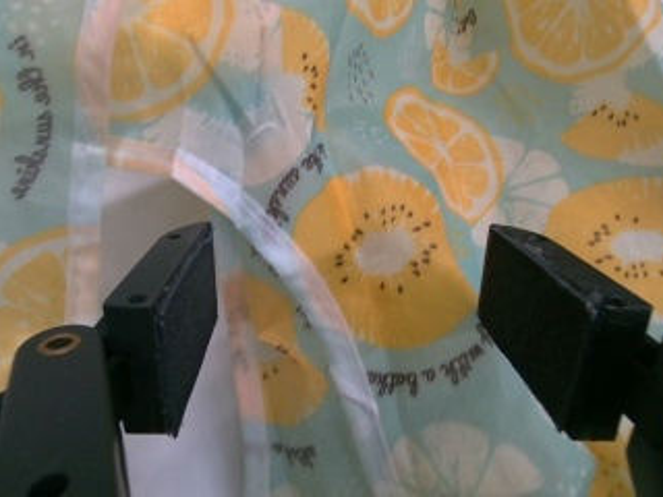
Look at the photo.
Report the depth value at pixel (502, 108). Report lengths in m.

0.166 m.

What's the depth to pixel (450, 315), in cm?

11.4 cm.

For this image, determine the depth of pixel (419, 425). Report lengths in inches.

4.5 in.

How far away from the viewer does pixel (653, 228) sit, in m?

0.139 m.

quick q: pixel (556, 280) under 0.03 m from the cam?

No.

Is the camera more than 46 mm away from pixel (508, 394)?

Yes.

